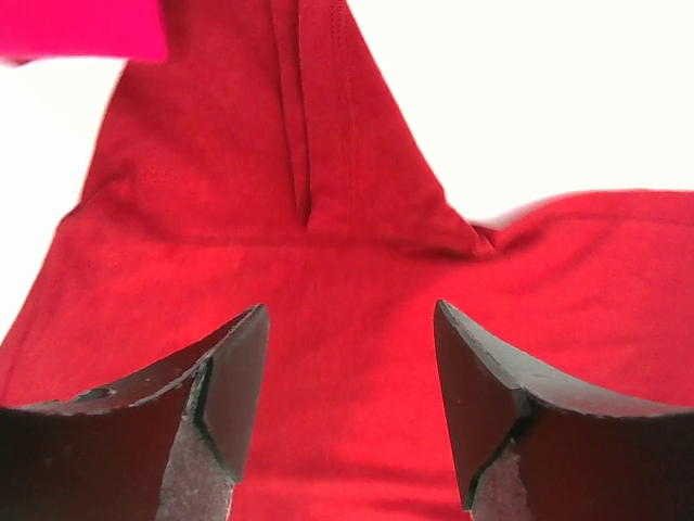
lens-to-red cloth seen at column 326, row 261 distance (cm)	23.3
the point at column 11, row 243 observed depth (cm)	18.8
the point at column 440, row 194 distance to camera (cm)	23.9
